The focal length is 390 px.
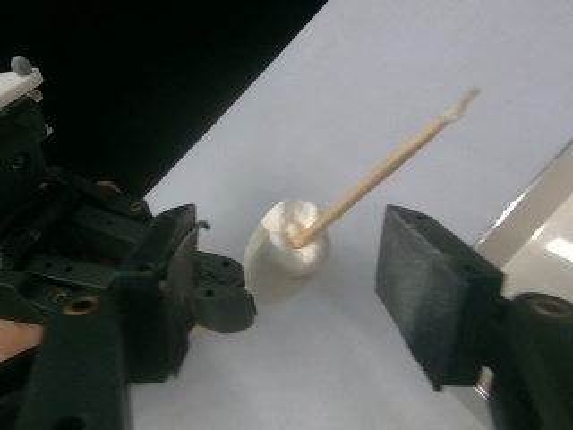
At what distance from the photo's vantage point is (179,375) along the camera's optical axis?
0.268 m

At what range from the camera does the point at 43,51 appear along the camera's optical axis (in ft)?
2.659

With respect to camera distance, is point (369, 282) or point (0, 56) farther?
point (0, 56)

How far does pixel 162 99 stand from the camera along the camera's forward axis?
966 mm

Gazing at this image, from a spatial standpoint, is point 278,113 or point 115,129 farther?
point 115,129

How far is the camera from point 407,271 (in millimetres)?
92

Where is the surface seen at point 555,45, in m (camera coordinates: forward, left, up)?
(0.244, -0.158, 0.100)

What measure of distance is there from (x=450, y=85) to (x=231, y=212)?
0.191m

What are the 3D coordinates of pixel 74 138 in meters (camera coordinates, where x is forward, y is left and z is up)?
(0.925, 0.532, 0.191)

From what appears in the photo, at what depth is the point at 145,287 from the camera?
6.8 cm

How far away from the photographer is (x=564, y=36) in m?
0.244

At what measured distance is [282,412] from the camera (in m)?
0.211

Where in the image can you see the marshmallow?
[287,246]

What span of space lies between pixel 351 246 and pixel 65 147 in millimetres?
923

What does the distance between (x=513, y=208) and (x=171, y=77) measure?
0.924m

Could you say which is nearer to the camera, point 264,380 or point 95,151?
point 264,380

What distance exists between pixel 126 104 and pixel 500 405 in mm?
1019

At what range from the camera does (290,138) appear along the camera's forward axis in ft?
1.141
